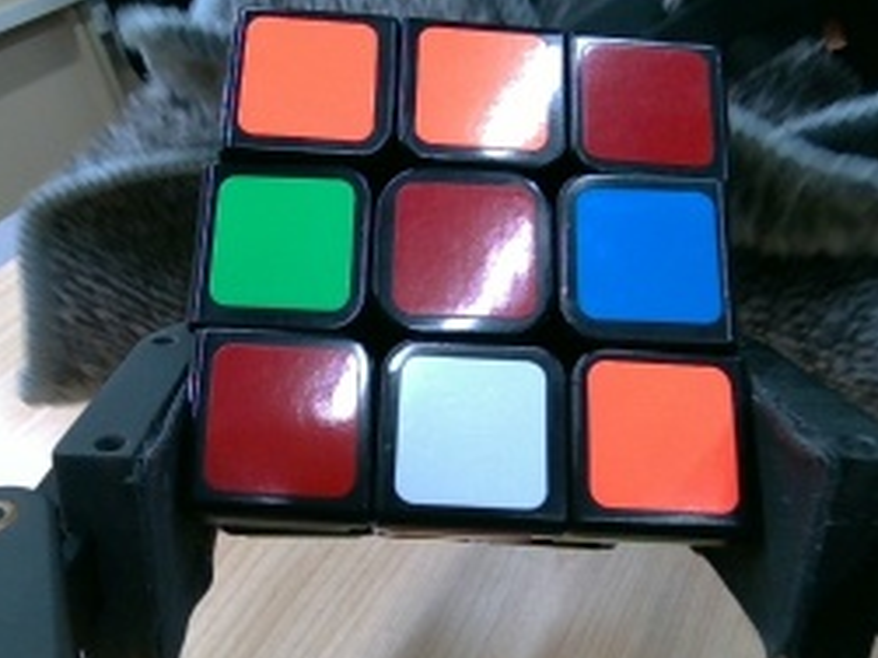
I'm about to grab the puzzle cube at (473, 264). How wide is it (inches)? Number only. 2.5
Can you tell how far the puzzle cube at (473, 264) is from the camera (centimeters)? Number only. 9.0
